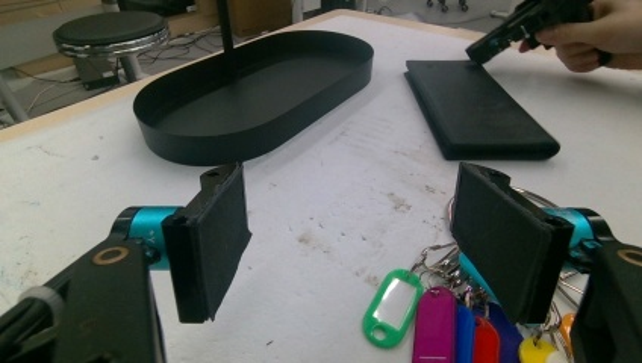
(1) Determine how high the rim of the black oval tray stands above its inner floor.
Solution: 29 millimetres.
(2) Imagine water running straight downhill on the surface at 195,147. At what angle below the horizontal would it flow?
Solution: 88°.
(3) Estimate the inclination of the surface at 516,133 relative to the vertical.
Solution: 90°.
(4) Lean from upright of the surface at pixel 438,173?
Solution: 90°.
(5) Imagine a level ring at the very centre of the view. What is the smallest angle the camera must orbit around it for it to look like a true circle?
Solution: 49°.
